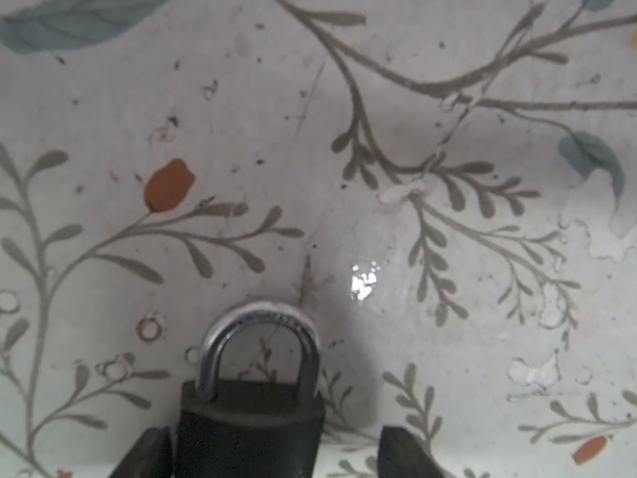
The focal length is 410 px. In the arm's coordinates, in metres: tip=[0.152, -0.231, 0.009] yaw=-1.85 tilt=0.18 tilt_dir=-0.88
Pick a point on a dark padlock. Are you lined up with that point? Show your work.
Dark padlock: at (247, 456)
Spot straight below the gripper: (271, 453)
Error right in the picture ≈ -0.006 m
Error up in the picture ≈ 0.007 m
Picture right, in the arm's axes = (cos(yaw), sin(yaw)) = (cos(-1.85), sin(-1.85)) = (-0.276, -0.961)
Picture up, in the arm's axes = (-sin(yaw), cos(yaw)) = (0.961, -0.276)
Move = error right × picture right + error up × picture up = -0.006 × (-0.276, -0.961) + 0.007 × (0.961, -0.276) = (0.008, 0.004) m
Goal = tip + move = (0.152, -0.231) + (0.008, 0.004) = (0.160, -0.227) m
Length of the move = √(0.008² + 0.004²) = 0.009 m
Lined up (within 0.02 m)? 0.009 < 0.02, so yes
